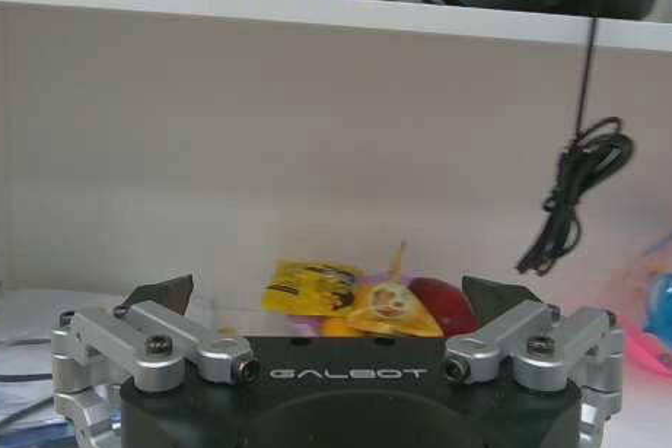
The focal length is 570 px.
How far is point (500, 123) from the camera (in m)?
0.63
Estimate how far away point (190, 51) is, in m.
0.61
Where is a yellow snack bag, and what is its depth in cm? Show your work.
Position in the image: (309, 289)
Opposite edges: (268, 286), (353, 291)
Size in the image = sqrt((353 - 268)^2 + (291 - 286)^2) = 85 px
Physical size: about 8.4 cm
Depth = focal length * physical size / size in the image = 570 * 8.4 / 85 = 56.3 cm
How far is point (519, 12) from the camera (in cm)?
37.3
